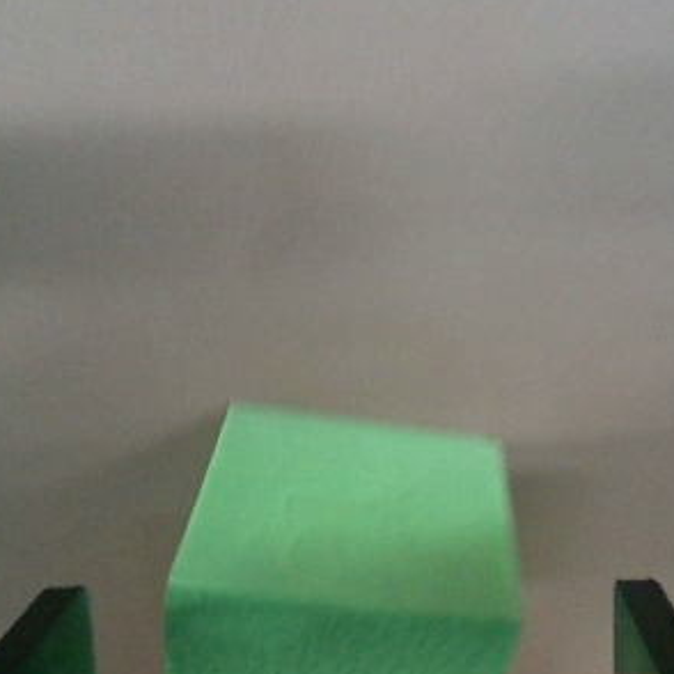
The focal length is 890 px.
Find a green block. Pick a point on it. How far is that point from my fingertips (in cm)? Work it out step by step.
Where the fingertips would meet: pixel (357, 594), depth: about 16.4 cm
Green block: pixel (347, 599), depth: about 13.8 cm
Forward = object depth - fingertip depth = 13.8 - 16.4 = -2.6 cm
Right of the fingertips: about 0.0 cm
Down from the fingertips: about -0.9 cm
Straight-line distance = sqrt(forward^2 + right^2 + down^2) = sqrt((-2.6)^2 + 0.0^2 + (-0.9)^2) = 2.8 cm
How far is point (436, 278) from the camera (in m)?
0.181
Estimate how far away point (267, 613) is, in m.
0.137
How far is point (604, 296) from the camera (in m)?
0.185
